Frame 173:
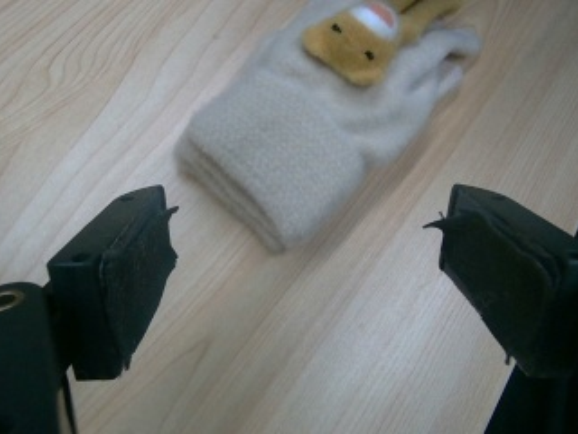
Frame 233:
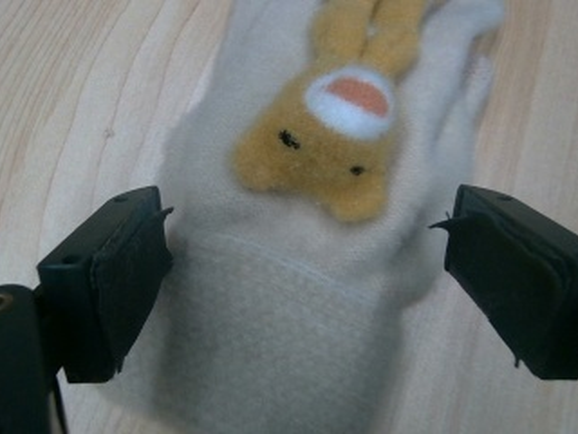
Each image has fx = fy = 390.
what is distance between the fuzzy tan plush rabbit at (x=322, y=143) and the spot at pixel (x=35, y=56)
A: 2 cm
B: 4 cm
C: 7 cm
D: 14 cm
D: 14 cm
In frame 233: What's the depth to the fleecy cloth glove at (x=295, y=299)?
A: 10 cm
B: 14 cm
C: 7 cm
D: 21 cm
A: 10 cm
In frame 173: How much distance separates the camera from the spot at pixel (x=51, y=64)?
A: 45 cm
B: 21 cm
B: 21 cm
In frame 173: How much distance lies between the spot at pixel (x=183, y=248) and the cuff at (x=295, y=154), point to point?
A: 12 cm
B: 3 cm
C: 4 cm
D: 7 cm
D: 7 cm
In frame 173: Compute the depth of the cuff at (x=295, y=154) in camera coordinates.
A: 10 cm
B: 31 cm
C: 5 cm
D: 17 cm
D: 17 cm
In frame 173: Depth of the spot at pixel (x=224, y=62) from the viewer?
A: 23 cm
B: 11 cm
A: 23 cm
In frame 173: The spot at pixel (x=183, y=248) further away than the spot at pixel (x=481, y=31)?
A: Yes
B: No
B: No
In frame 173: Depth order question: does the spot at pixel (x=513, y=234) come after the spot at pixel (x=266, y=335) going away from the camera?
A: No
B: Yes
A: No
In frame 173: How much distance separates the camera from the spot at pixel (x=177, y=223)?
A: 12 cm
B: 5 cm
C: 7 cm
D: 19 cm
D: 19 cm
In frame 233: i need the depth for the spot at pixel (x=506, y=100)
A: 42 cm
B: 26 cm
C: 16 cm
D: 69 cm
C: 16 cm
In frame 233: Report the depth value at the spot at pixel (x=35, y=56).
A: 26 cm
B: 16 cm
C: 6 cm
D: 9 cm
B: 16 cm
